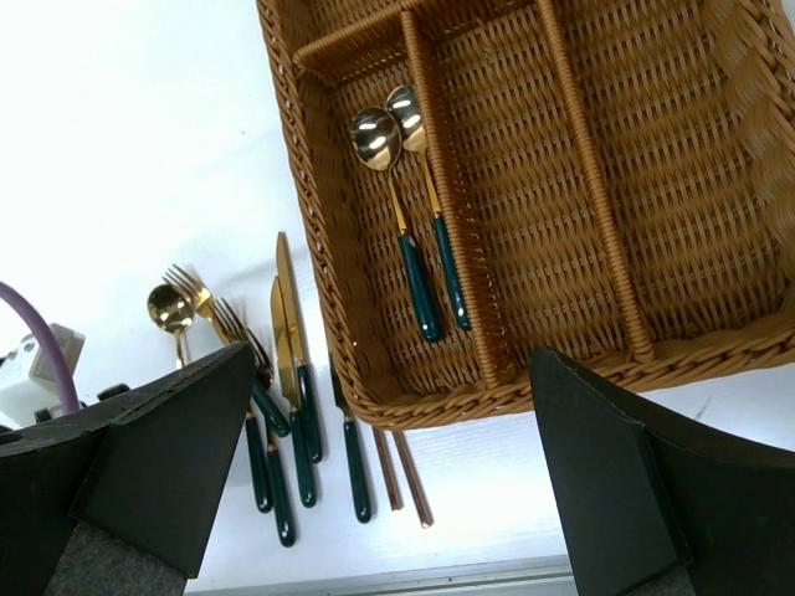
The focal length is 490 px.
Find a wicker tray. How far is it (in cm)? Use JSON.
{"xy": [611, 139], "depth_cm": 31.7}
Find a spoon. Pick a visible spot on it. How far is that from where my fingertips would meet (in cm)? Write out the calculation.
Where the fingertips would meet: at (389, 357), depth ≈ 14.9 cm
Spoon: at (374, 129), depth ≈ 35.4 cm
Ahead = object depth - fingertip depth = 35.4 - 14.9 = 20.5 cm
Right of the fingertips ≈ -1.9 cm
Down from the fingertips ≈ -13.9 cm
Straight-line distance = sqrt(ahead^2 + right^2 + down^2) = sqrt(20.5^2 + (-1.9)^2 + (-13.9)^2) = 24.8 cm
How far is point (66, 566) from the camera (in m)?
0.07
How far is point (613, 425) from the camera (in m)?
0.09
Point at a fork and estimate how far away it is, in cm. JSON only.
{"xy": [186, 282], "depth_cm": 45.6}
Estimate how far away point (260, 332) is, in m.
0.43
